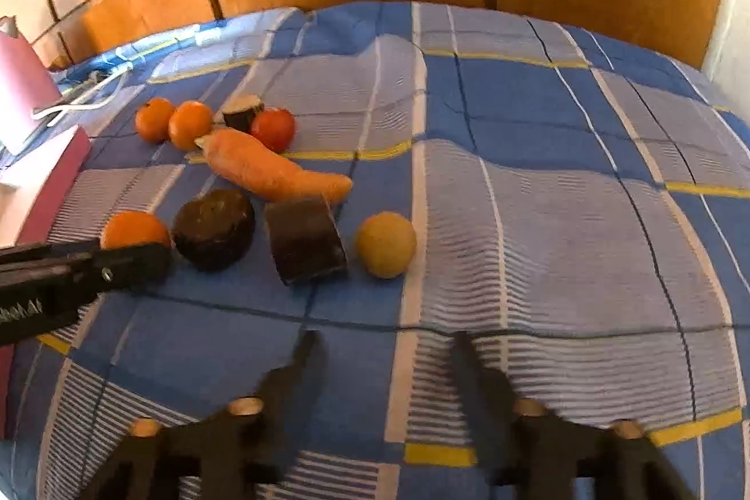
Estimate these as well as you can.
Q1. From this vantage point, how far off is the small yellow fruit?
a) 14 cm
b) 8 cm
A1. a

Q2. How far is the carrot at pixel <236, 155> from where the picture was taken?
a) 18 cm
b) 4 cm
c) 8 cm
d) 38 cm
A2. a

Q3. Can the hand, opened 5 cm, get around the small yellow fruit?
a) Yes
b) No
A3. a

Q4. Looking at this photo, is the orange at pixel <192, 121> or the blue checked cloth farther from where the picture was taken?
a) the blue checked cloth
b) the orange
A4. b

